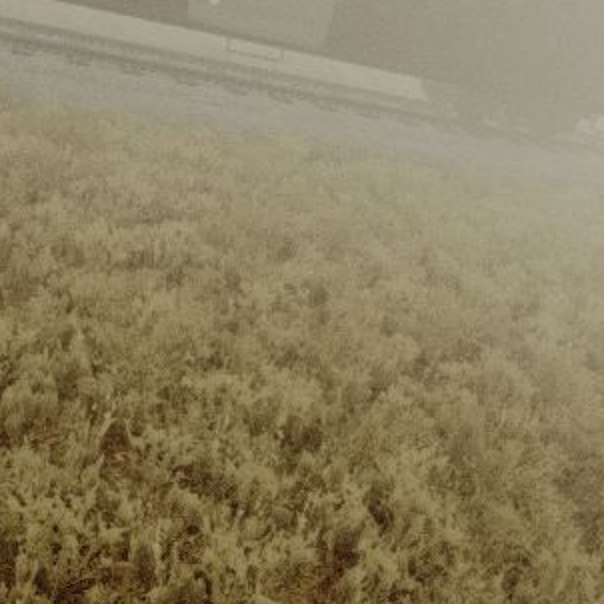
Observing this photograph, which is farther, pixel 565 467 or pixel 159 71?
pixel 159 71

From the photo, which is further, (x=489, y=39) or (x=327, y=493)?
(x=489, y=39)

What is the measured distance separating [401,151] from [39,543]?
1112 centimetres

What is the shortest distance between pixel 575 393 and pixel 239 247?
12.5 ft

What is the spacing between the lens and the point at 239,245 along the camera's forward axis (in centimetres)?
729

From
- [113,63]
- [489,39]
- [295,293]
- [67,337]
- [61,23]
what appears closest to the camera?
[67,337]

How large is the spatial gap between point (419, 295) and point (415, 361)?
3.54ft

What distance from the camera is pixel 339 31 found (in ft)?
39.8

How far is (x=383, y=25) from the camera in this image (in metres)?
12.4

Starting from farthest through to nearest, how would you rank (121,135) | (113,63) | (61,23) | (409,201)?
(61,23) > (113,63) > (409,201) > (121,135)

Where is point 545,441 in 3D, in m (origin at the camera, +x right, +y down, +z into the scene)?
(2.31, 1.32, 6.45)

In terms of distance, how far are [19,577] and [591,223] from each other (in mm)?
12619

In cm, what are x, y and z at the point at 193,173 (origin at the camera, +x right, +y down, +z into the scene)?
(-160, -188, 906)

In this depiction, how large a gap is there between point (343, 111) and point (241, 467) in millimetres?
11002

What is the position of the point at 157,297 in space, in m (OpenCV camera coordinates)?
(-1.27, -0.06, 5.45)

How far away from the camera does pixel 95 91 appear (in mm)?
10767

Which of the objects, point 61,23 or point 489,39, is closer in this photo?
point 489,39

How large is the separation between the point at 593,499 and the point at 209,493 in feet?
10.4

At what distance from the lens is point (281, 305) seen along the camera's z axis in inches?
274

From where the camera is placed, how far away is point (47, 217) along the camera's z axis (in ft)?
24.7

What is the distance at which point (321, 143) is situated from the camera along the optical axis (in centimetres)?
1178

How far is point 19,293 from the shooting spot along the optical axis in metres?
6.04

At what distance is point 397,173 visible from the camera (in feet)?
39.5
